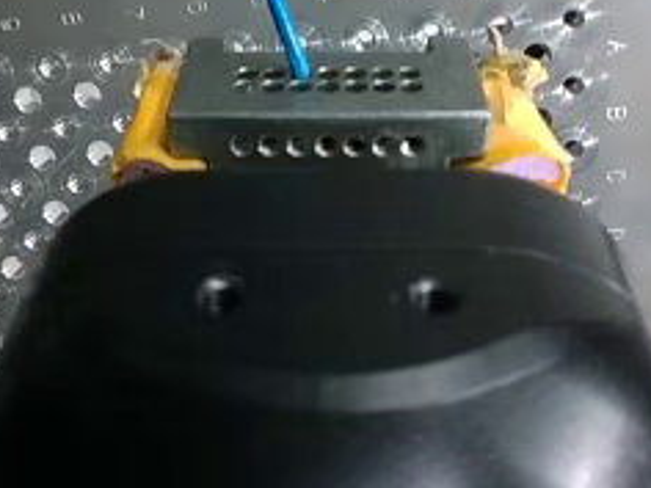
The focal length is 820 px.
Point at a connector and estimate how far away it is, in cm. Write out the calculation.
Pixel: (332, 97)
Opposite edges: (172, 102), (484, 102)
Size in pixels = 484 - 172 = 312 px
Real size ≈ 4.8 cm
Depth = focal length × real size / size in pixels = 820 × 4.8 / 312 = 12.6 cm
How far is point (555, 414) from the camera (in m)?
0.072
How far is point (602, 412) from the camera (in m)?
0.074
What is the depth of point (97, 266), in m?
0.084
